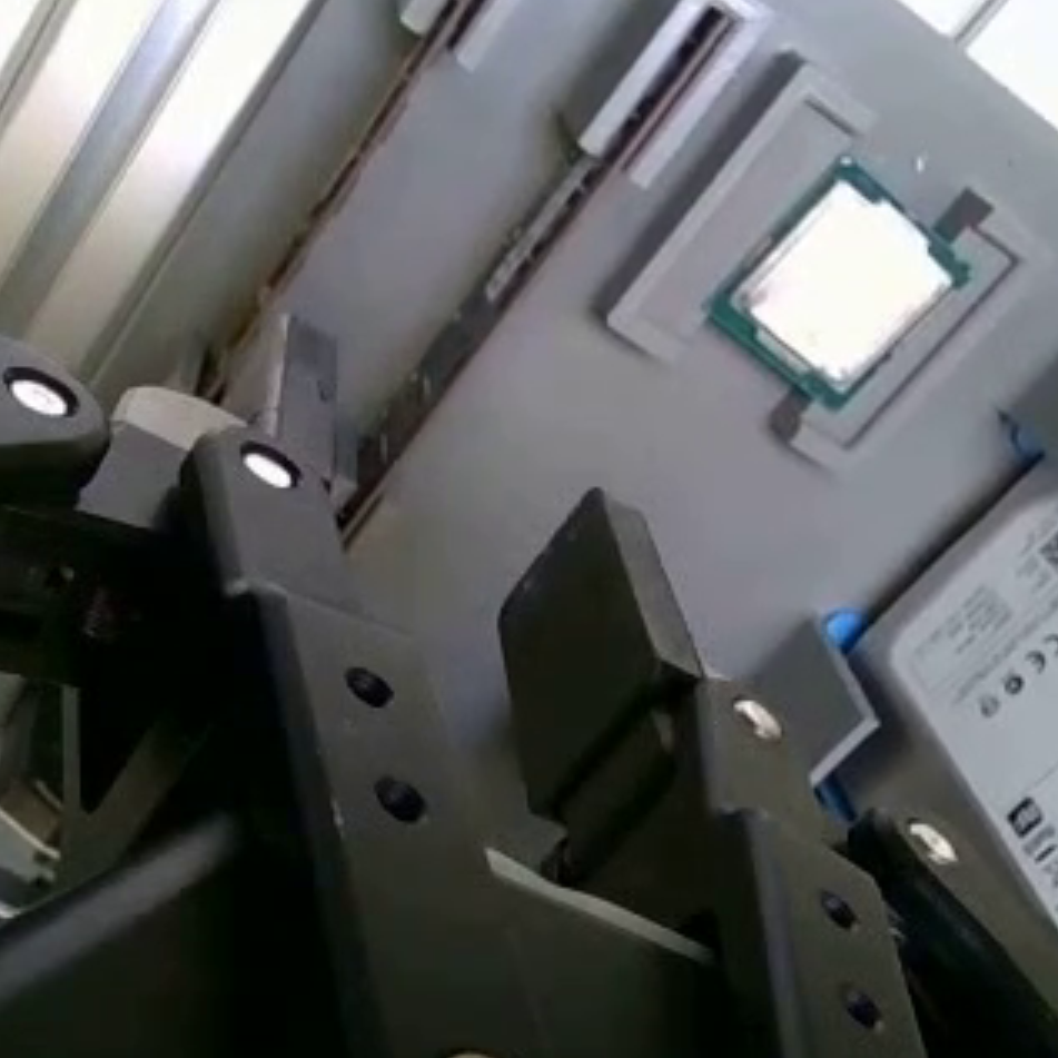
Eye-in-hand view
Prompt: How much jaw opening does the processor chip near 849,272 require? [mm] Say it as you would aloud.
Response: Thirty-six millimetres.

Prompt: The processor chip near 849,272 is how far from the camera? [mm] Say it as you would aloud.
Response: Two hundred forty-six millimetres.

